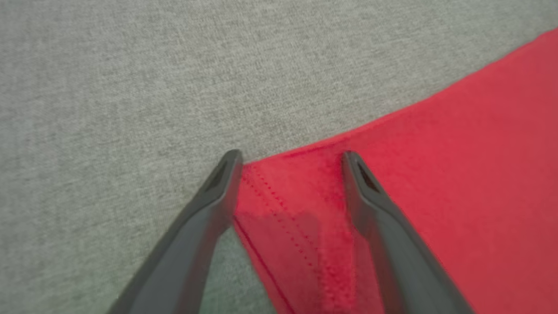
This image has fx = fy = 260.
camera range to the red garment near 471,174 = 104 millimetres
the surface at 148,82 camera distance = 103 millimetres
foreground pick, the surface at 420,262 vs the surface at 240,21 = the surface at 420,262
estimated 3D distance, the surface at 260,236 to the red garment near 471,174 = 91 millimetres
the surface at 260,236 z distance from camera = 90 millimetres
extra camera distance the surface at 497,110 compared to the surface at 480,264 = 22 millimetres
